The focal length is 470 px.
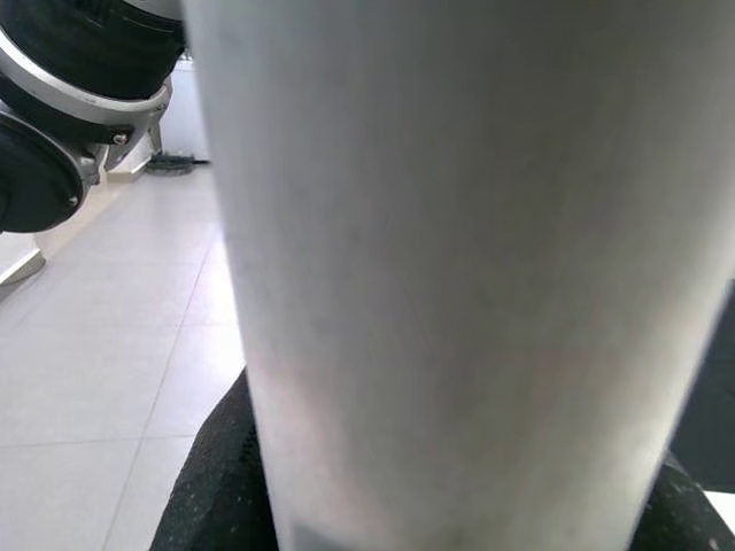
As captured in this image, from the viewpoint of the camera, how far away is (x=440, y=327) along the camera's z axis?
0.070m

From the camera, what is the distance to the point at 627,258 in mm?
69

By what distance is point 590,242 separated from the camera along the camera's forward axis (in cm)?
6.8

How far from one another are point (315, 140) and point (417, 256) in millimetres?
23

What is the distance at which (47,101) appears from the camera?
20.7 cm

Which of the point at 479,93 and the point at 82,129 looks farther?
the point at 82,129

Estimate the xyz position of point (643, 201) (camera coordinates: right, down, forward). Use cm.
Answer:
(4.0, -1.0, 6.7)

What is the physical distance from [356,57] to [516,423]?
0.058 metres

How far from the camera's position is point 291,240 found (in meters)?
0.073

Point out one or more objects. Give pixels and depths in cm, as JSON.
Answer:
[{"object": "leg", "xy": [458, 251], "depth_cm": 6.8}]

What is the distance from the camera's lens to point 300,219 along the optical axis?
7.2 centimetres

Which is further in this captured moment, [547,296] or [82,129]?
[82,129]

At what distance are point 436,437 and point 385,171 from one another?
1.61 inches

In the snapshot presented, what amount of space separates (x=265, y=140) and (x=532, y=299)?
47 mm

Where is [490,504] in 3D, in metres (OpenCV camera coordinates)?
(0.019, 0.036, 0.071)

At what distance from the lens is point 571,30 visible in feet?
0.202

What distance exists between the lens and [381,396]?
0.073m
